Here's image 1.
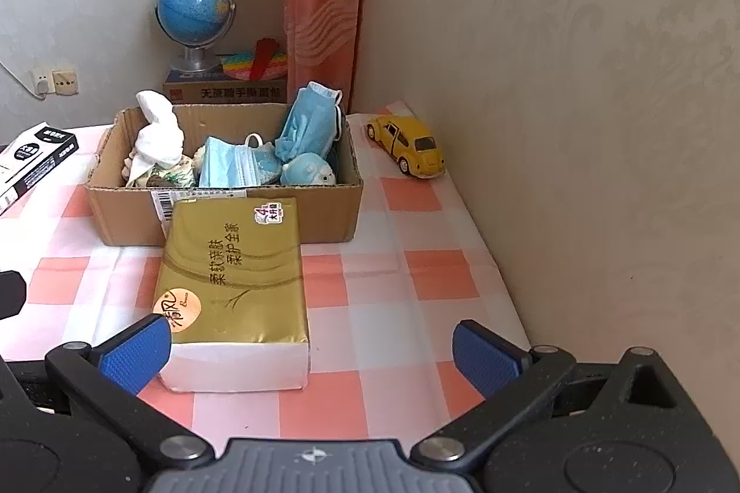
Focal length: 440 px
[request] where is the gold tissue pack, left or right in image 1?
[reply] left
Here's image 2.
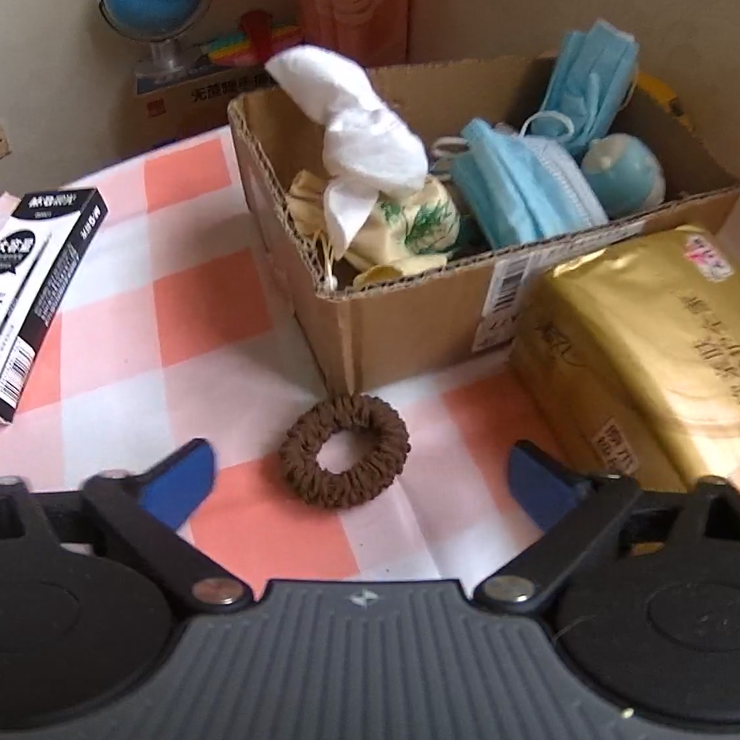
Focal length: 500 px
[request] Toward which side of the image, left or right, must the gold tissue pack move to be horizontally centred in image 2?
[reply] left
